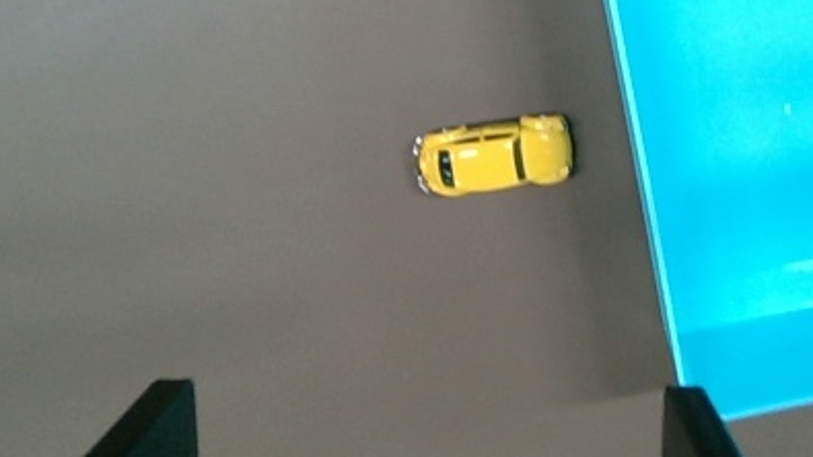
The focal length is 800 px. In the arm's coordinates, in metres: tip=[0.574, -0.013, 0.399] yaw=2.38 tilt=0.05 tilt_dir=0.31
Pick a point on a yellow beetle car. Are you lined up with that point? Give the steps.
Yellow beetle car: at (490, 157)
Where the gripper would land: (482, 109)
Gap right in the image ≈ 0.006 m
Gap up in the image ≈ -0.028 m
Image right, in the arm's axes = (cos(yaw), sin(yaw)) = (cos(2.38), sin(2.38)) = (-0.724, 0.690)
Image up, in the arm's axes = (-sin(yaw), cos(yaw)) = (-0.690, -0.724)
Move = gap right × image right + gap up × image up = 0.006 × (-0.724, 0.690) + (-0.028) × (-0.690, -0.724) = (0.015, 0.024) m
Target = tip + move = (0.574, -0.013) + (0.015, 0.024) = (0.589, 0.011) m
Distance to move = √(0.015² + 0.024²) = 0.028 m
Lined up (within 0.02 m)? 0.028 ≥ 0.02, so no
